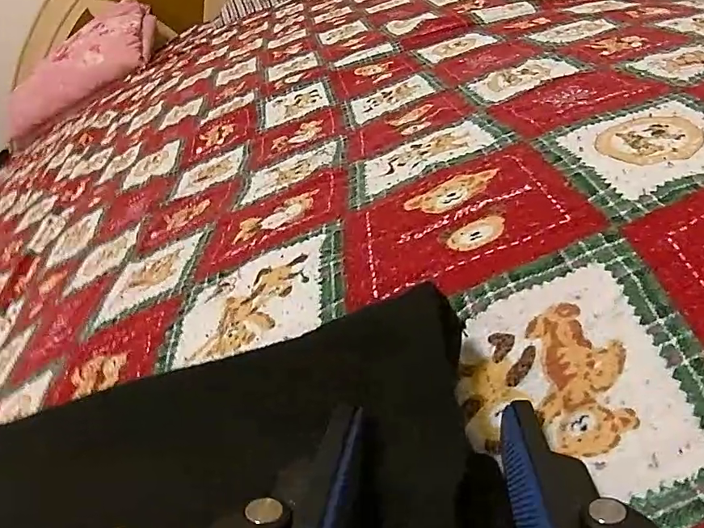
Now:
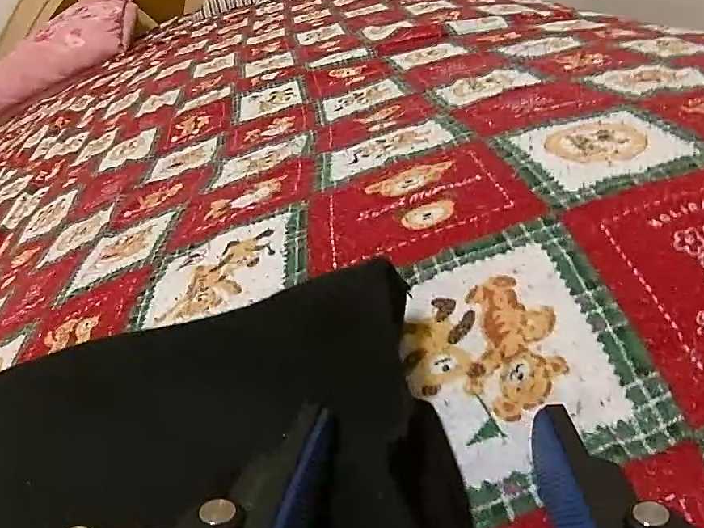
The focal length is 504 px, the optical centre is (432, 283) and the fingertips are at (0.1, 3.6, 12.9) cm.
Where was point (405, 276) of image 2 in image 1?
[456, 307]
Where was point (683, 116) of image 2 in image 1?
out of view
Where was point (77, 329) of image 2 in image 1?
[105, 367]
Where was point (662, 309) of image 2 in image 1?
out of view
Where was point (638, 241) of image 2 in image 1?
out of view
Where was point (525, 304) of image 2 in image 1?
[592, 339]
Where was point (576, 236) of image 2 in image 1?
[642, 253]
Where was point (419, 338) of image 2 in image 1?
[477, 382]
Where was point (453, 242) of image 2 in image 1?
[507, 265]
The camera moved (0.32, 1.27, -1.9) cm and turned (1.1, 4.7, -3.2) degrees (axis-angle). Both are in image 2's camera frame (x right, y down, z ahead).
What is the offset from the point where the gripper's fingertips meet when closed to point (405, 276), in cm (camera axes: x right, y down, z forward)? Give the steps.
In image 1: (456, 307)
Lens distortion: small
Without the rotation = (456, 307) rotated by (-1.1, -4.7, 3.2) degrees = (413, 317)
Shift in y = 317 - 276 = 41 px
Pixels from centre = 317 - 283 = 34 px
Depth = (focal length * move down - pixels from centre * move ahead) / shift = (504 * 1.27 - 34 * (-1.9)) / 41 = (640.08 - (-64.6)) / 41 = 704.68 / 41 = 17.2 cm
Right of the camera = (x - centre x) * depth / focal length = (405 - 432) * 17.2 / 504 = -0.9 cm
Down from the camera = (y - centre y) * depth / focal length = (276 - 283) * 17.2 / 504 = -0.2 cm
From the fingertips = (right, down, depth) - fingertips = (-0.9, -0.2, 17.2) - (0.1, 3.6, 12.9) = (-1.0, -3.8, 4.3) cm
If I closed now, would that point be between the fingertips? no
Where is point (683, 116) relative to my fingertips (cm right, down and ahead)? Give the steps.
In image 1: out of view, so can't triangulate
Depth ~ 23.9 cm
Right of the camera ~ 13.6 cm
Down from the camera ~ -9.1 cm
From the fingertips = (right, down, depth) - fingertips = (13.6, -9.1, 23.9) - (0.1, 3.6, 12.9) = (13.5, -12.7, 11.0) cm
If I closed now, would that point be between the fingertips? no
